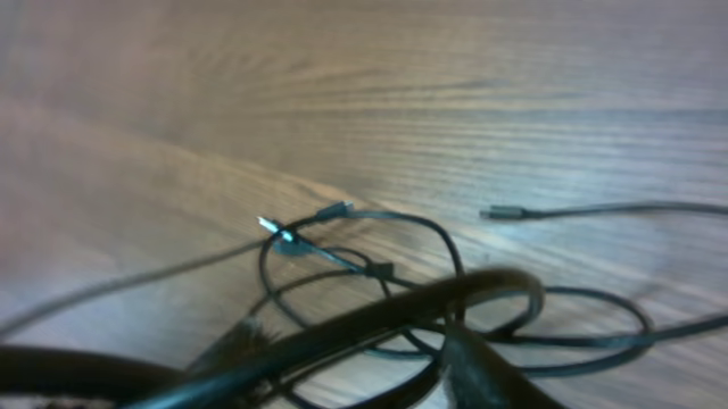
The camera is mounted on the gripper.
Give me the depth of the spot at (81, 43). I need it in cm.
56.5 cm
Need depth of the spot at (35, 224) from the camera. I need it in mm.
549 mm
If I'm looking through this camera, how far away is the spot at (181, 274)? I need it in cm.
41.7 cm
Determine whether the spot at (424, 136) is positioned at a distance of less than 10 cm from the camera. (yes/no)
No
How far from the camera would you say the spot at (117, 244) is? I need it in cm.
46.8 cm
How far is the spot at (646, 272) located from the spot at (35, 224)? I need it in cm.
74.6 cm
